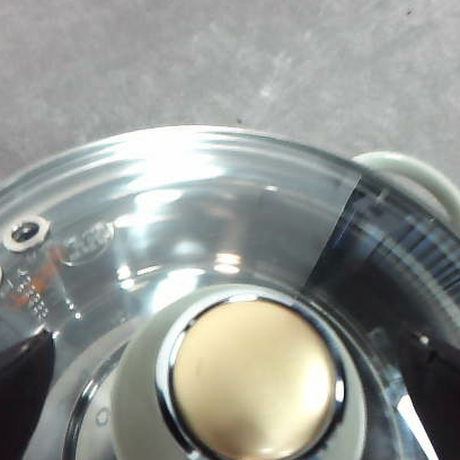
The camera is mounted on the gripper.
### lateral delta fingertips to the lid at pixel 196,205
Left by 13 millimeters.

### pointing at the knob at pixel 250,381: required horizontal and vertical move
Right by 6 millimeters, down by 2 millimeters.

### The lid at pixel 196,205: how far in front of the fingers, along the direction the hand points?
106 millimeters.

